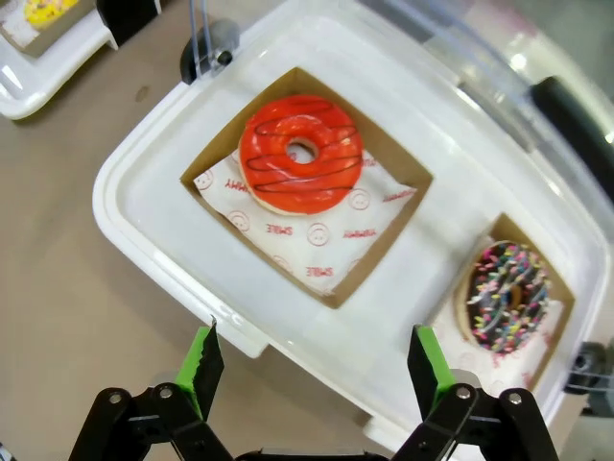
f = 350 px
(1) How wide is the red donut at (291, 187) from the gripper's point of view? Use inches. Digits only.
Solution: 3.4
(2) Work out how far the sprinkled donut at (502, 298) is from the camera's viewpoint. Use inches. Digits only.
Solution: 9.7
